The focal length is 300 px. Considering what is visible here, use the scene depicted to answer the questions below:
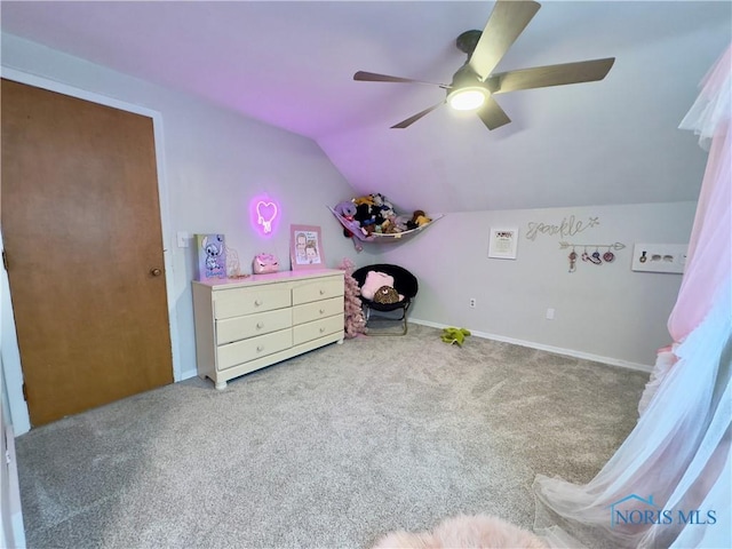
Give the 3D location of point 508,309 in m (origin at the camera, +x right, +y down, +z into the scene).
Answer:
(1.63, 0.40, 3.47)

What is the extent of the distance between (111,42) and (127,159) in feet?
2.31

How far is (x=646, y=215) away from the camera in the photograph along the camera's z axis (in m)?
2.70

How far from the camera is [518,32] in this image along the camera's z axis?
1229 millimetres

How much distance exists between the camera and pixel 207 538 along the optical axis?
1228 mm

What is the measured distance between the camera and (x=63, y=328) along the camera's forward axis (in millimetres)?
1997

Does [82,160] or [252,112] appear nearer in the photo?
[82,160]

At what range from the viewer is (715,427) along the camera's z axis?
0.94 metres

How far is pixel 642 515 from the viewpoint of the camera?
3.82 feet

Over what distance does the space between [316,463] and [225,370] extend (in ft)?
3.87

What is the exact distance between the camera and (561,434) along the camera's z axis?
1885 mm

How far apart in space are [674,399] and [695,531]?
38 centimetres

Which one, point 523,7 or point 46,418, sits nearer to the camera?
point 523,7

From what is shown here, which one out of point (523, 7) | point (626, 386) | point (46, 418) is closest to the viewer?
point (523, 7)

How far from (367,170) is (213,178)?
5.70 feet

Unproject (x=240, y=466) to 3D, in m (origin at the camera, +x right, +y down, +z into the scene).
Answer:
(-0.67, 1.02, 1.61)

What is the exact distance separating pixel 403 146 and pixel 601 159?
170cm

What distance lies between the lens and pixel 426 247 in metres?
4.02

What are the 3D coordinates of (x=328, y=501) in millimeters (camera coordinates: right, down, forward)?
(-172, 1053, 1403)

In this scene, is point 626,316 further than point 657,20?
Yes

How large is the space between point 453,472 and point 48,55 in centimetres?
338

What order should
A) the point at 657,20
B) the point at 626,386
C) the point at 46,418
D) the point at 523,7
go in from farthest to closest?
the point at 626,386 → the point at 46,418 → the point at 657,20 → the point at 523,7

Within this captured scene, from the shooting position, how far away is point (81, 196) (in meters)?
2.01
